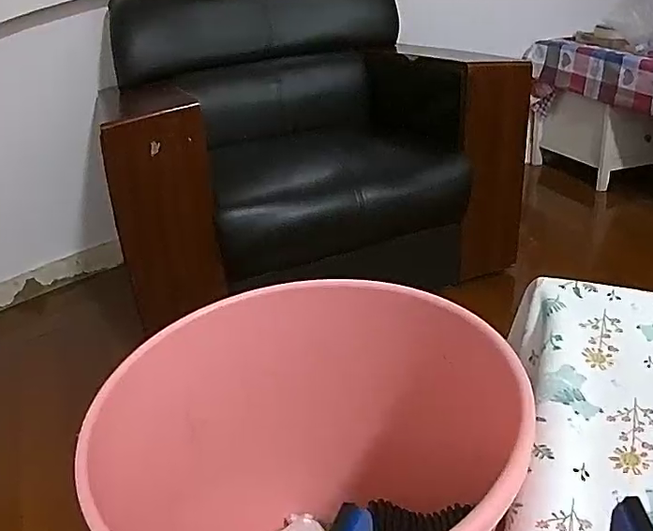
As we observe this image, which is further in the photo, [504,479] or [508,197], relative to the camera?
[508,197]

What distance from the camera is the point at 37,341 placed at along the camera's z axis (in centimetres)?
140.5

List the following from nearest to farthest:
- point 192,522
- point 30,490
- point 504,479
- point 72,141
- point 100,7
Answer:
1. point 504,479
2. point 192,522
3. point 30,490
4. point 100,7
5. point 72,141

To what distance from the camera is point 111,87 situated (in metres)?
1.475

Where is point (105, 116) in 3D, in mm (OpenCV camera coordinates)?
(-424, -284, 1004)

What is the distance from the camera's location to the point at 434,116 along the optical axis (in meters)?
1.269

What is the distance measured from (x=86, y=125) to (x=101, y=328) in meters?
0.584

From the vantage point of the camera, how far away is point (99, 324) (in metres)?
1.435

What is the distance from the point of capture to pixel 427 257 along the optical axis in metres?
1.277

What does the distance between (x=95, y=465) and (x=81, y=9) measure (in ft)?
5.025

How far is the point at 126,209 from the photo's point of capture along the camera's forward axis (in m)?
0.977

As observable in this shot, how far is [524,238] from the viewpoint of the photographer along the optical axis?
1600 millimetres

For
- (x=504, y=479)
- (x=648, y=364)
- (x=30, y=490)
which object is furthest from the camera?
(x=30, y=490)

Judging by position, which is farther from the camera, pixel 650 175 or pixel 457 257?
pixel 650 175

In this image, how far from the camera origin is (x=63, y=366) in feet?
4.207

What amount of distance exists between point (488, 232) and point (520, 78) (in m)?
0.372

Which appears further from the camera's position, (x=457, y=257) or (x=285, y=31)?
(x=285, y=31)

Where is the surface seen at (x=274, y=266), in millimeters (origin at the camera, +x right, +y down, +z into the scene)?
(-100, 0, 1114)

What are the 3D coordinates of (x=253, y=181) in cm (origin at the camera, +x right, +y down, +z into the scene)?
(-15.0, -16.9, 114.7)

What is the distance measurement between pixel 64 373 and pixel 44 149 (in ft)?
2.178

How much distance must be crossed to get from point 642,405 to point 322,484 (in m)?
0.238

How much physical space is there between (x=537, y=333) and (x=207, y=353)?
0.689 feet

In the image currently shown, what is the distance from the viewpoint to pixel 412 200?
1.172m
